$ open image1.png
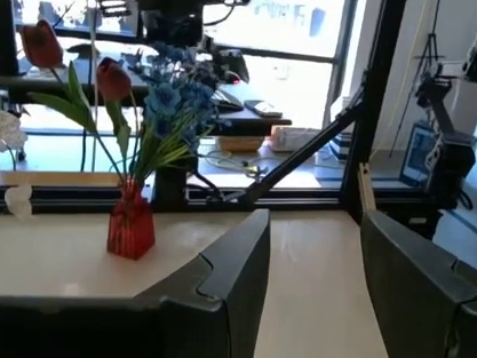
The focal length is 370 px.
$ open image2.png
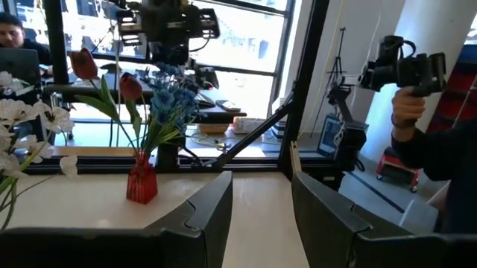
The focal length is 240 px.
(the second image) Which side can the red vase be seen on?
Left.
